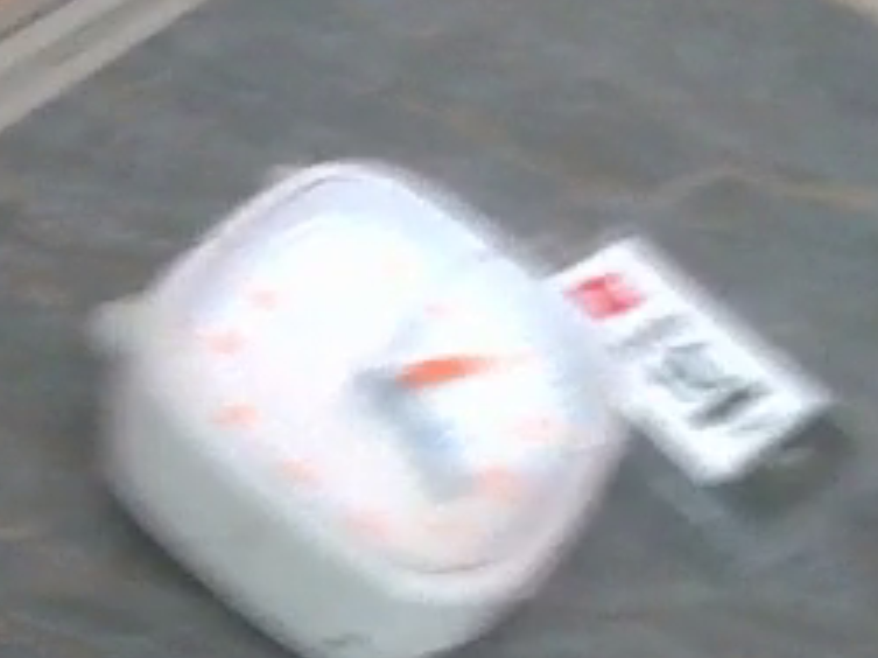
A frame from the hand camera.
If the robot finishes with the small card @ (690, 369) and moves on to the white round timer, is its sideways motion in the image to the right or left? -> Left.
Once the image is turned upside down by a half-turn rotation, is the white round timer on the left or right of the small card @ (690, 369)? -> Right.
